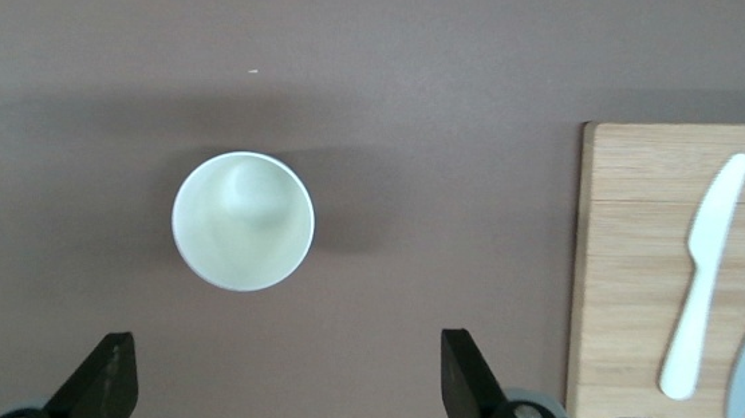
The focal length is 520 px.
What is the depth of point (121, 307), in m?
0.359
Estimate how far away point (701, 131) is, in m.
0.336
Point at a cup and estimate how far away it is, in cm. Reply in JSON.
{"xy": [241, 219], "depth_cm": 34.8}
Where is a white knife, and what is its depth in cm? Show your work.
Position in the image: (701, 290)
Endpoints: (671, 399), (729, 156)
Span in pixels = √((729 − 671)² + (399 − 156)²) = 250 px
True span ≈ 16.9 cm
Distance = focal length × true span / span in pixels = 520 × 16.9 / 250 = 35.2 cm
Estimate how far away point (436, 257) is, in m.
0.357
